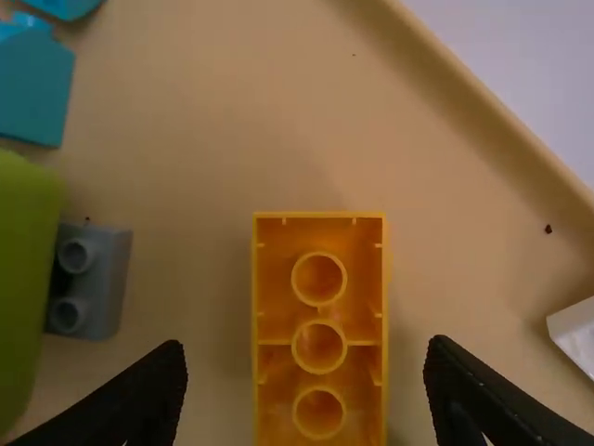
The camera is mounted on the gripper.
Query: If a tool must reach the orange-yellow brick @ (x=319, y=278) from the side facing the grey brick @ (x=99, y=278), is that left or right, from the camera's view?
Result: left
Query: Sweeping the orange-yellow brick @ (x=319, y=278) away from the grey brick @ (x=99, y=278) means moving it which way in the image, left or right?
Result: right
